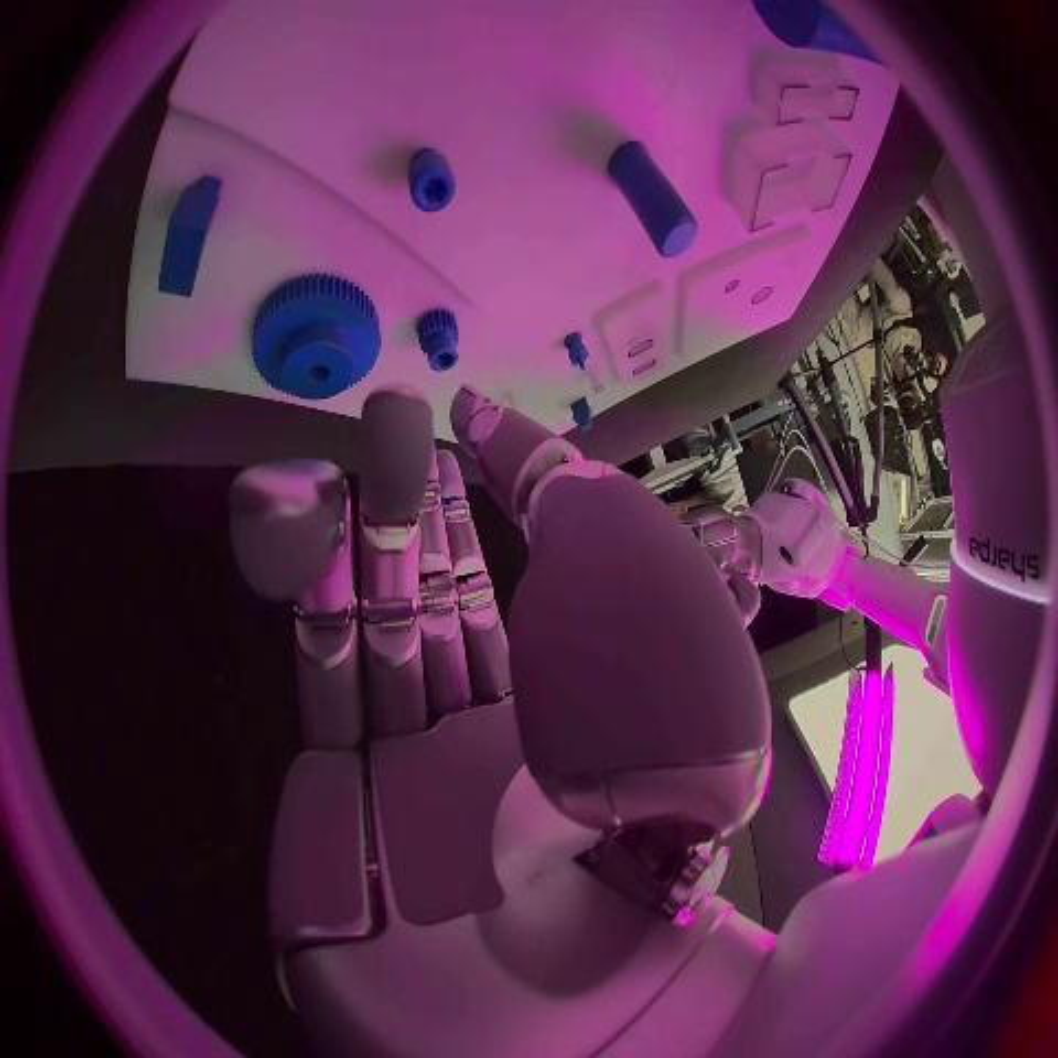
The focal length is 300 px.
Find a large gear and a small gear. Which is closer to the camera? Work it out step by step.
Large gear: pixel (316, 336), depth ≈ 9.4 cm
Small gear: pixel (439, 336), depth ≈ 13.2 cm
Compare the depths: 9.4 < 13.2
Closer to the camera: large gear
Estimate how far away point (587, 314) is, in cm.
17.4
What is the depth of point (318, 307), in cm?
8.9
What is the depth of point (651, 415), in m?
0.427
